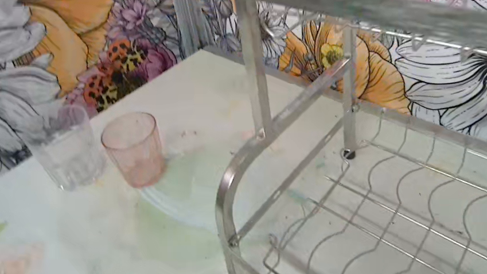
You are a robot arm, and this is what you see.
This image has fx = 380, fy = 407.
> Is the translucent pinkish cup closer to the left or right edge of the photo?
left
> Where would you grab the translucent pinkish cup, its left or right side, to pull it in toward the middle of the image?
right
> If the dish rack @ (409,212) must leave the photo by the nearest side, which way does it travel, right or left?
right
